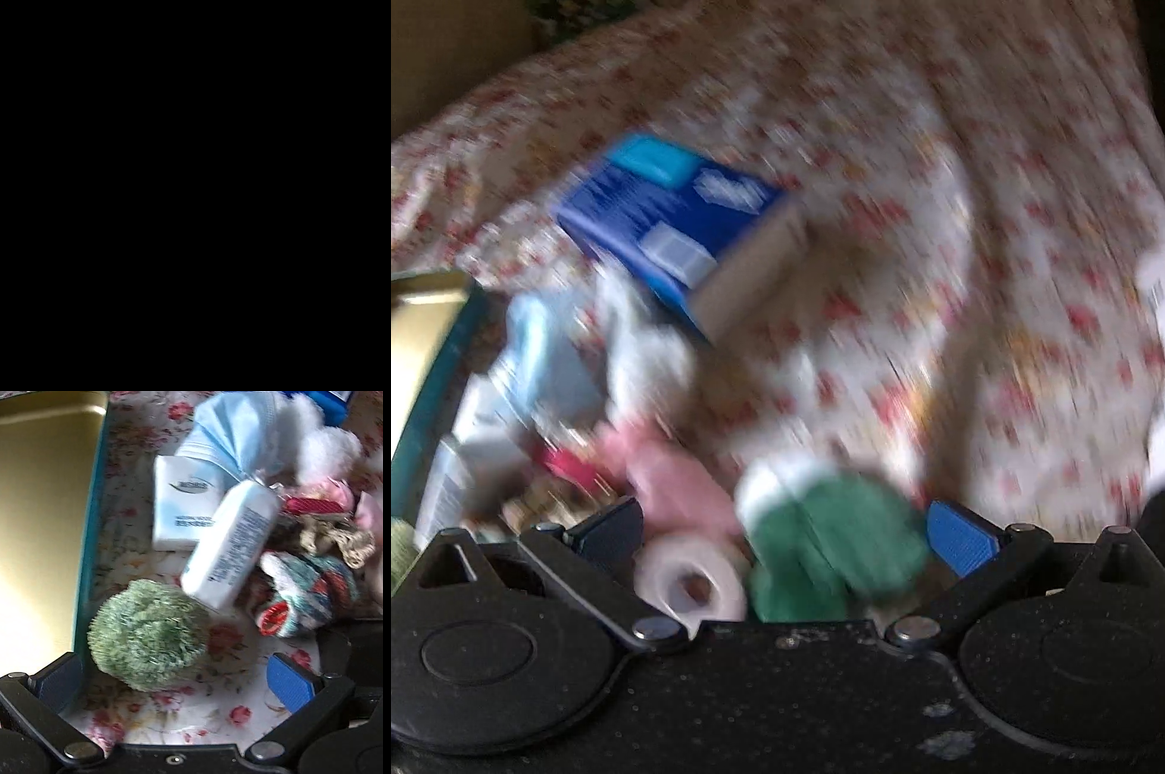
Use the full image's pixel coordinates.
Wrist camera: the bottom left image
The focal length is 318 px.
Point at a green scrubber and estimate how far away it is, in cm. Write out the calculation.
Location: (149, 636)
Edge pixels: (100, 606), (202, 665)
Apparent span = √((202 − 100)² + (665 − 606)²) = 118 px
Real span ≈ 6.4 cm
Depth = focal length × real span / apparent span = 318 × 6.4 / 118 = 17.2 cm
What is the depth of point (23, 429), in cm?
28.0
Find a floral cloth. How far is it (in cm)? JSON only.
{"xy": [215, 714], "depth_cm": 18.4}
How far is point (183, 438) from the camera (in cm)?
27.4
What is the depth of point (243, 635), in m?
0.21
